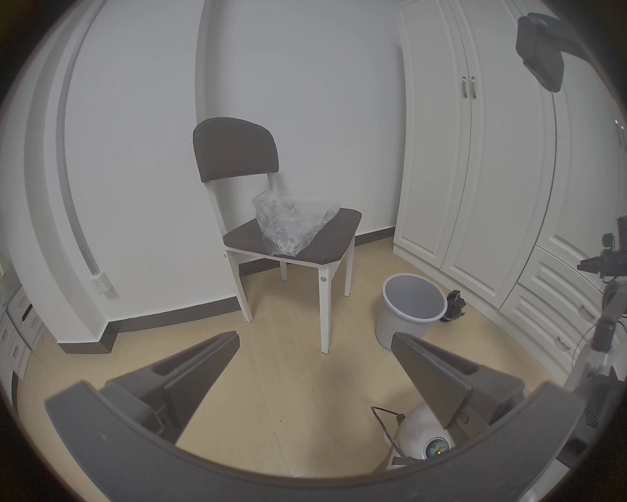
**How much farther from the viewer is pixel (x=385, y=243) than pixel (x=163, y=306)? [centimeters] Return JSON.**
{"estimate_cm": 72.5}

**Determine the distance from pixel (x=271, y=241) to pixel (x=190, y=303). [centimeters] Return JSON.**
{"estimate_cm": 63.7}

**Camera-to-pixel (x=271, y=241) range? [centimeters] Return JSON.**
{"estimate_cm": 35.1}

